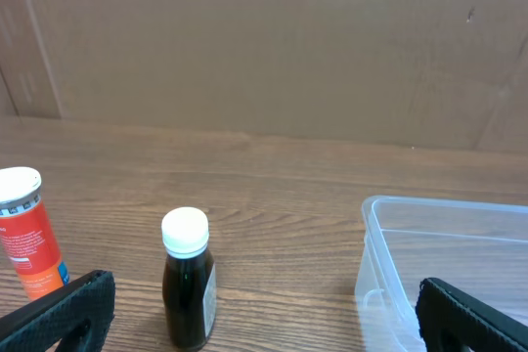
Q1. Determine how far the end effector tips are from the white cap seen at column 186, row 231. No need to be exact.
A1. 12 centimeters

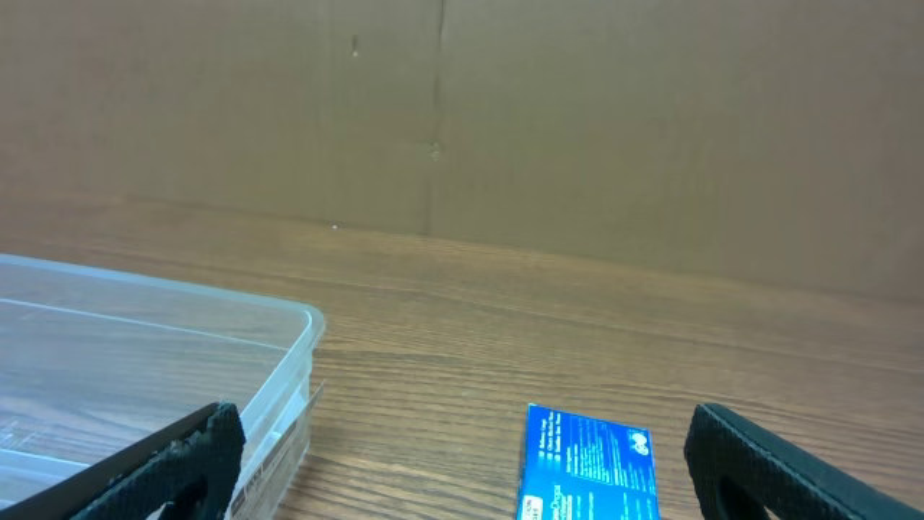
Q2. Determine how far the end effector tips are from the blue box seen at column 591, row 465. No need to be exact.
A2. 22 centimeters

